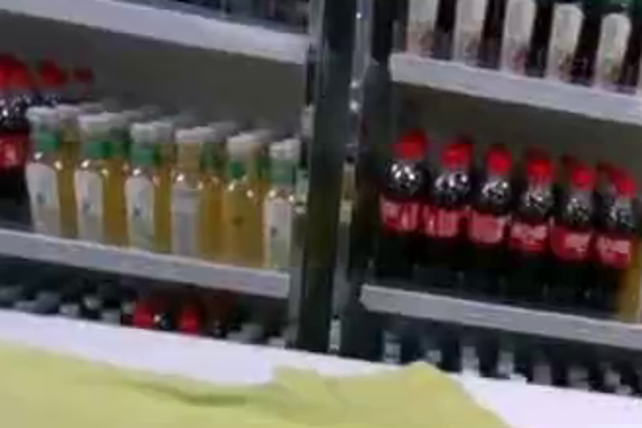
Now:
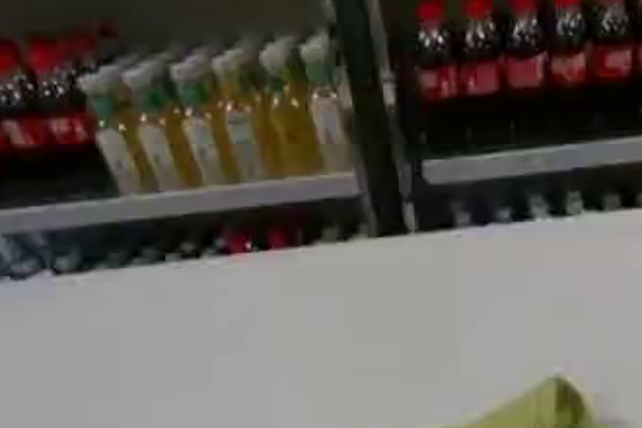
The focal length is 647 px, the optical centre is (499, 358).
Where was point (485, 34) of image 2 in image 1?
[455, 183]
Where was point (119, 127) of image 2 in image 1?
[55, 164]
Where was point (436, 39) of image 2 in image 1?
[408, 175]
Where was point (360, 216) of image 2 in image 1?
[284, 321]
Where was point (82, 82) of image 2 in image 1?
[33, 112]
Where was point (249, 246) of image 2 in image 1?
[158, 319]
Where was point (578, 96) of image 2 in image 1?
[532, 264]
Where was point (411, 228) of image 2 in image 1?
[334, 346]
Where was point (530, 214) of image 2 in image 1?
[459, 364]
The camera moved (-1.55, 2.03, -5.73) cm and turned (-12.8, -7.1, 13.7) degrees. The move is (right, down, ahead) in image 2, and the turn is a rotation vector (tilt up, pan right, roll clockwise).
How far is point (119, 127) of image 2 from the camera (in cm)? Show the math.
In image 1: (55, 164)
Lens distortion: too large to triangulate
Estimated depth: about 106.8 cm
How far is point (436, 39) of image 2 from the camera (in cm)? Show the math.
In image 1: (408, 175)
Lens distortion: small
With the camera's turn undone = (408, 175) rotated by (12.8, 7.1, -13.7) degrees = (422, 31)
Parallax in x = 422 - 436 = -14 px
Pixels from centre = 422 - 499 = -77 px
Depth = (focal length * move right - pixels from centre * move ahead) / parallax = (647 * (-1.55) - (-77) * (-5.73)) / (-14) = (-1002.85 - 441.21) / (-14) = -1444.06 / (-14) = 103.1 cm
